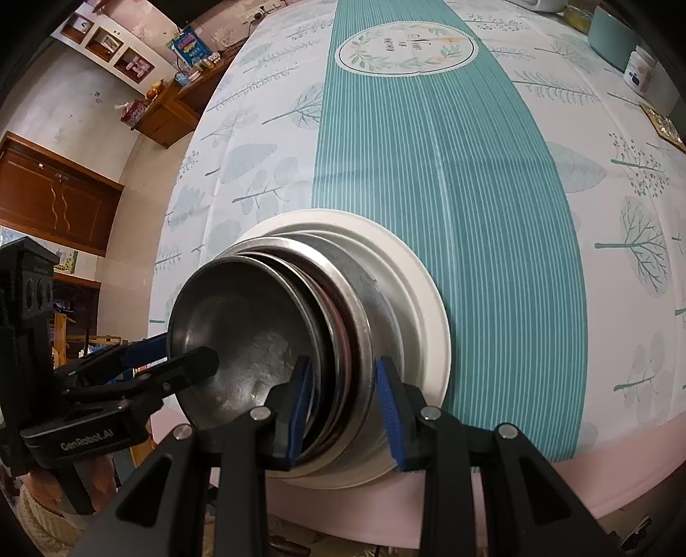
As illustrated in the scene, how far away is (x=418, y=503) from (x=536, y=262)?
0.205 m

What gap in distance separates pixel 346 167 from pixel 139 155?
11.204ft

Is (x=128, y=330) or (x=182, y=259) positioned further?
(x=128, y=330)

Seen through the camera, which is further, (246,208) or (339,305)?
(246,208)

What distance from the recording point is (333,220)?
19.2 centimetres

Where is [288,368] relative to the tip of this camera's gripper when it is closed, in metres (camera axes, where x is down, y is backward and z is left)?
(0.006, -0.016, 0.034)

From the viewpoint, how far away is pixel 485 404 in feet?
0.501

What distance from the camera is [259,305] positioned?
0.147 meters

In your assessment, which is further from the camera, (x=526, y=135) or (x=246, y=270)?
(x=526, y=135)

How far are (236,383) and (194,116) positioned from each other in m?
2.445

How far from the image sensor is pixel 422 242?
7.34 inches

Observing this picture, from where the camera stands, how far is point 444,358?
0.498 ft

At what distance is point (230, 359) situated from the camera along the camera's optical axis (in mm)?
149

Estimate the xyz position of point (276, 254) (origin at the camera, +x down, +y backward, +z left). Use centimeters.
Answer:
(-2.3, -14.3, 3.8)

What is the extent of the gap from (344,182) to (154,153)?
2.925 m

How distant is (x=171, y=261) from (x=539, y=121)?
0.450 meters

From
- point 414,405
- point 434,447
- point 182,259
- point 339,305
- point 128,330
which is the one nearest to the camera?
point 434,447

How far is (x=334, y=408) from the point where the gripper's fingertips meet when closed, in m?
0.024

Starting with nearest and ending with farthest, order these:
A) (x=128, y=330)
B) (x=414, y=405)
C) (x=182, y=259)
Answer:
1. (x=414, y=405)
2. (x=182, y=259)
3. (x=128, y=330)

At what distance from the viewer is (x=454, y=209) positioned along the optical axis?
181 mm

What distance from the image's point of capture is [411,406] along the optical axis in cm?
8.4

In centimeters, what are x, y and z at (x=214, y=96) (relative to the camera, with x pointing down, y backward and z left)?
(-38.1, -34.6, 25.0)

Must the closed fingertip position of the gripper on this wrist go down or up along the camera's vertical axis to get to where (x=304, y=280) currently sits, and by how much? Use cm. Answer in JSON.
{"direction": "up", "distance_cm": 4.3}

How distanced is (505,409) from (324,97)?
0.359 meters

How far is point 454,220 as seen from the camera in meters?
0.179

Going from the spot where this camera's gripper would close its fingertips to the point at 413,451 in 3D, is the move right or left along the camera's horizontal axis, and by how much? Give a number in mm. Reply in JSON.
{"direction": "right", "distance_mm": 19}

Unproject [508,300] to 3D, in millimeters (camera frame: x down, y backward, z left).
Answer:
(3, -159, -115)
